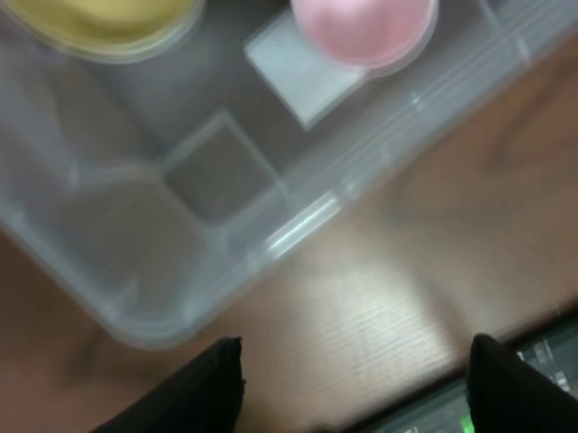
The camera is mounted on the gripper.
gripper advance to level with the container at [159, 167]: 218 mm
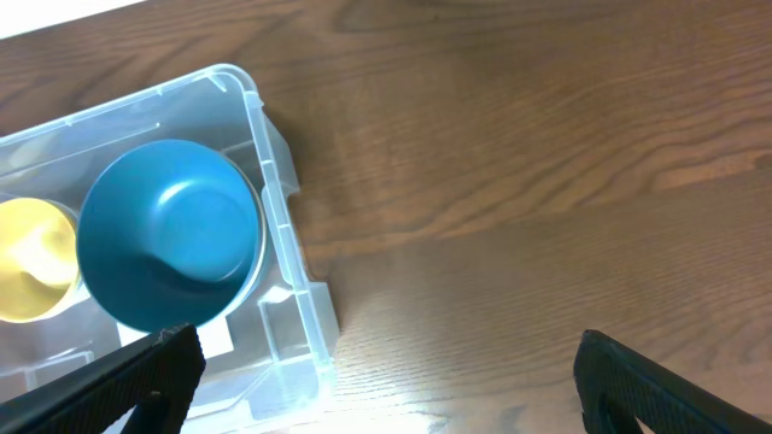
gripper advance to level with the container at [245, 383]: 229 mm
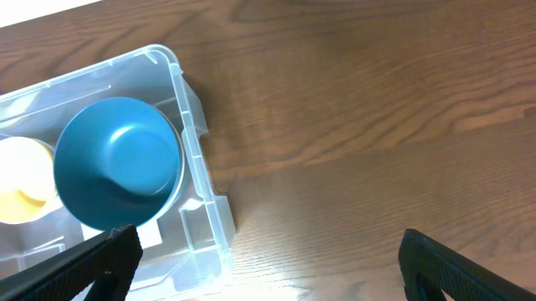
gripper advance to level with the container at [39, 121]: 280 mm
